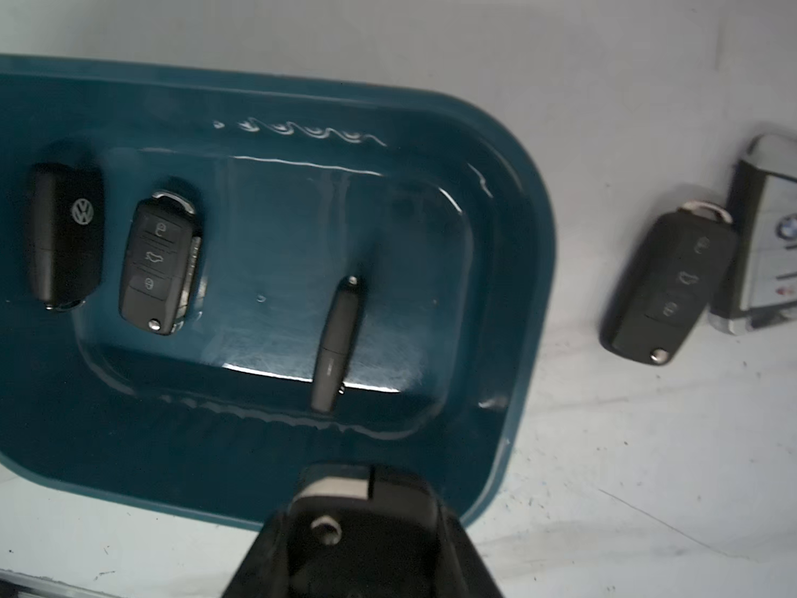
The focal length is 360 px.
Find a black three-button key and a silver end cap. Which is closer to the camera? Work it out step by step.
Black three-button key: at (160, 262), depth ≈ 17.4 cm
Silver end cap: at (339, 489), depth ≈ 7.4 cm
Depths: 7.4 < 17.4
Closer: silver end cap
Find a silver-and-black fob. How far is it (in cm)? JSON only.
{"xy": [780, 235], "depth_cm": 15.1}
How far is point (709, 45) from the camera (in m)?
0.15
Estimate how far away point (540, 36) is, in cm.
15.3
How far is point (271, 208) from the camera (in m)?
0.18
